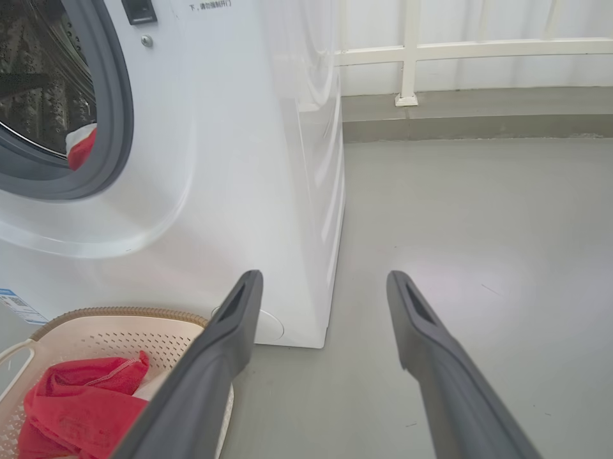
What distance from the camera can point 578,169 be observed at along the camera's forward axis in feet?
2.283

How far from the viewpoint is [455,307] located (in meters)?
0.493

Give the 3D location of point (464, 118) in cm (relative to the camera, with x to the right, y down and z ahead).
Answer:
(43.7, -30.7, 83.5)

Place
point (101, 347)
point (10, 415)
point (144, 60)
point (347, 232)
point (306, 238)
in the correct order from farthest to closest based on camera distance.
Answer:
point (347, 232) → point (101, 347) → point (10, 415) → point (306, 238) → point (144, 60)

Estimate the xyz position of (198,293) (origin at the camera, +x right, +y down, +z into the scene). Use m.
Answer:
(-0.138, 0.082, 0.400)

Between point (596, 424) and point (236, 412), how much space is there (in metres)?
0.450

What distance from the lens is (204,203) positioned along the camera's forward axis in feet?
0.963

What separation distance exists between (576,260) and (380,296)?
355 millimetres

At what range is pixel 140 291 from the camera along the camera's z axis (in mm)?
421

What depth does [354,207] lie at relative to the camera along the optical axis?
2.344 feet

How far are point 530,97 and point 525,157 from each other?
0.834 ft

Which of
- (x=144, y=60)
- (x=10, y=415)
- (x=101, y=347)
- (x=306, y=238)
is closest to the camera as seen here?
(x=144, y=60)

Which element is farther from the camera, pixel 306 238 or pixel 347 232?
pixel 347 232

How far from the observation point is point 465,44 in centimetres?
79.7

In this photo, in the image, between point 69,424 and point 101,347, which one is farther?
point 101,347

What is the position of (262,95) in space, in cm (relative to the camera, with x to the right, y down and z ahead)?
(-3.1, -9.4, 21.8)

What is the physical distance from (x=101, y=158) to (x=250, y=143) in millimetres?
164

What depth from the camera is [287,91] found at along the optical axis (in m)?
0.233

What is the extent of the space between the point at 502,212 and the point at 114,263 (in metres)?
0.702

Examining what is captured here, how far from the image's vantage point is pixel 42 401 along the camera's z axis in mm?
345

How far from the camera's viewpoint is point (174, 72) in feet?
0.766

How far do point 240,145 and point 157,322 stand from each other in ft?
0.957

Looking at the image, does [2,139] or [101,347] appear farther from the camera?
[101,347]
